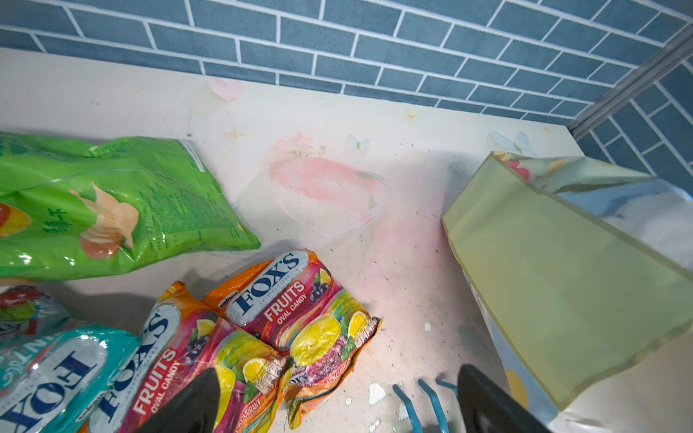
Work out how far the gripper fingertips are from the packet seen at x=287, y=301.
14.7 centimeters

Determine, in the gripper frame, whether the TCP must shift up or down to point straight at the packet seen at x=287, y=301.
down

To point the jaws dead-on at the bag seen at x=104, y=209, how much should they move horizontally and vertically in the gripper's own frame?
18.6 centimeters left, then 1.8 centimeters up

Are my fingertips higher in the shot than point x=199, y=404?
yes

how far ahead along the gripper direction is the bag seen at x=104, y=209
12.6 centimeters

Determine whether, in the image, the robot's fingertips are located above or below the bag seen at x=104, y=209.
below

